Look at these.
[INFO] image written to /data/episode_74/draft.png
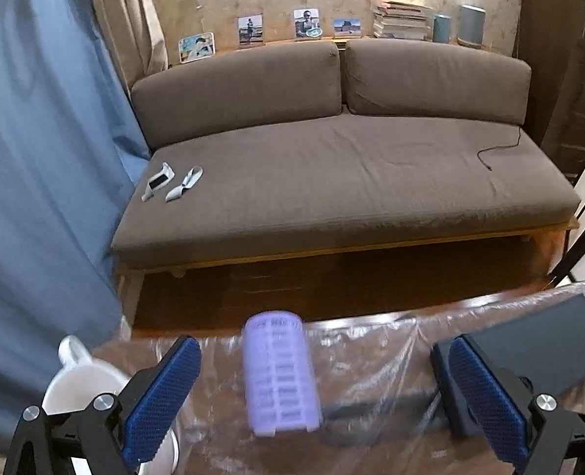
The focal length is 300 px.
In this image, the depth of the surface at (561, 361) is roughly 134 millimetres.
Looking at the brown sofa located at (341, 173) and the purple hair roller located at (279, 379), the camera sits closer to the purple hair roller.
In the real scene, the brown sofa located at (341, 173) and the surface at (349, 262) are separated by 394 millimetres, point to point.
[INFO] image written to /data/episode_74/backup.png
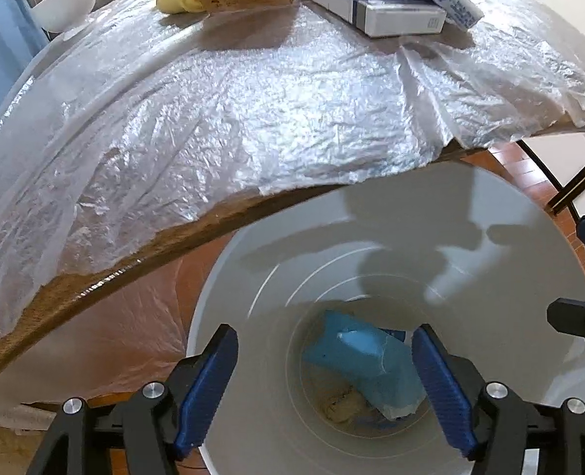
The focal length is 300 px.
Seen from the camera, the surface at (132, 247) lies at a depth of 85 millimetres.
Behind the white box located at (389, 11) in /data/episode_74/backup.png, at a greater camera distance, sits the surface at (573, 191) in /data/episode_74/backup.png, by 713 millimetres.
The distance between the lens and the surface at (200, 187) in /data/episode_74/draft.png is 1049 millimetres.
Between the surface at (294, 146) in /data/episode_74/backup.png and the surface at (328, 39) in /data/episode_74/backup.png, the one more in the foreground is the surface at (294, 146) in /data/episode_74/backup.png.
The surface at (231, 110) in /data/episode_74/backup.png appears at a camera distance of 107 millimetres.
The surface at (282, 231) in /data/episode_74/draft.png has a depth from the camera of 914 millimetres.
